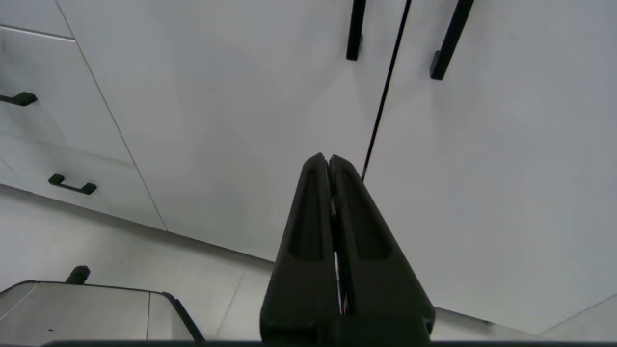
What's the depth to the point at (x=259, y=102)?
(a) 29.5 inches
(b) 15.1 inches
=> (b) 15.1 inches
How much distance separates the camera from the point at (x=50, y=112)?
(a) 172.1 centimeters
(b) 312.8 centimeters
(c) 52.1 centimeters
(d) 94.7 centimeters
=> (c) 52.1 centimeters
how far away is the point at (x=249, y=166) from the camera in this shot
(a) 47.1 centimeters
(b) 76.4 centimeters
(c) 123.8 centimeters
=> (a) 47.1 centimeters
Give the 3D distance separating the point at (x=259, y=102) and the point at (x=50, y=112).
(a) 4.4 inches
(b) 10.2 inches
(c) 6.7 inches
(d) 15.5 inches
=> (d) 15.5 inches
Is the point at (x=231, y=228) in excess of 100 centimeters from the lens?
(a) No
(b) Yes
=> (a) No
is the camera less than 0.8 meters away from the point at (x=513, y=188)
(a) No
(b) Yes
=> (b) Yes
